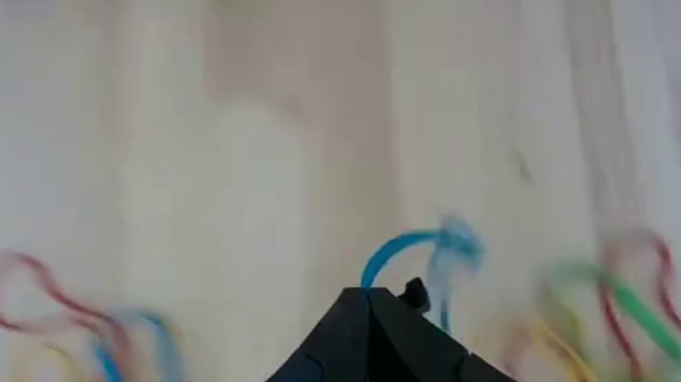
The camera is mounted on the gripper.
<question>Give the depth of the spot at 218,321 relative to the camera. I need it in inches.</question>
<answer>About 9.3 inches.</answer>
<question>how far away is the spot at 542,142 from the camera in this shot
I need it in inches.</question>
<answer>About 10.2 inches.</answer>
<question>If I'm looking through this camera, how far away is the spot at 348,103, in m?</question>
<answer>About 0.262 meters.</answer>
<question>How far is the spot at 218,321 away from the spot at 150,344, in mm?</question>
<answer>About 35 millimeters.</answer>
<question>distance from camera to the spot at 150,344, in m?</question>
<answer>About 0.233 meters.</answer>
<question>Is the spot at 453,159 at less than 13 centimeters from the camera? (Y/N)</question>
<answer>N.</answer>
